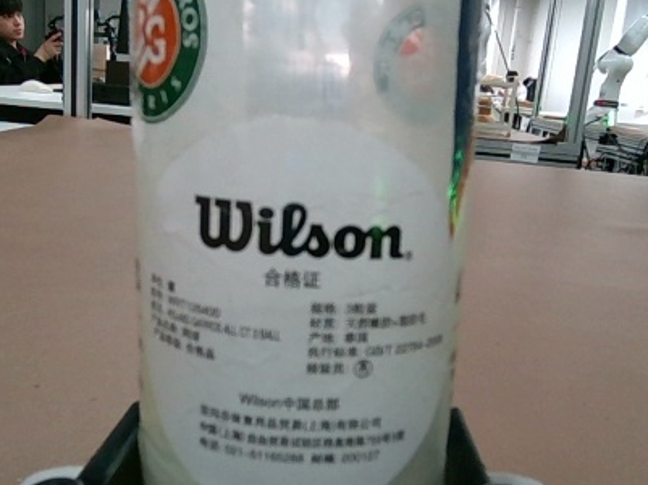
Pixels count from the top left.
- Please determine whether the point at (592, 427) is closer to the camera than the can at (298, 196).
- no
